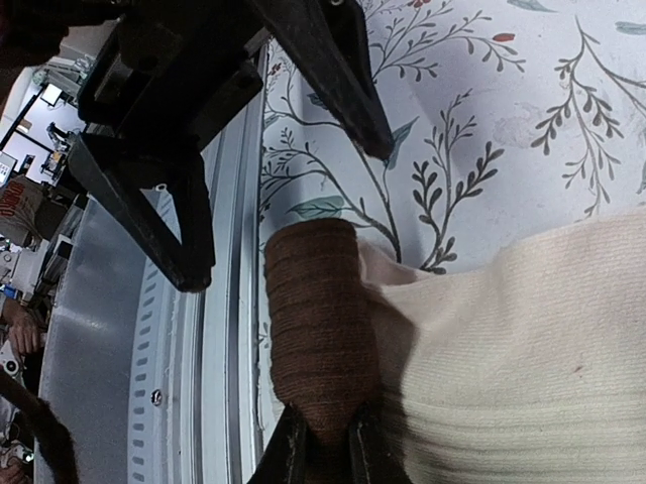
To land the fingertips on the brown fabric at column 324, row 347, translate the gripper 0.1 cm left, 2.6 cm up and 0.4 cm forward.
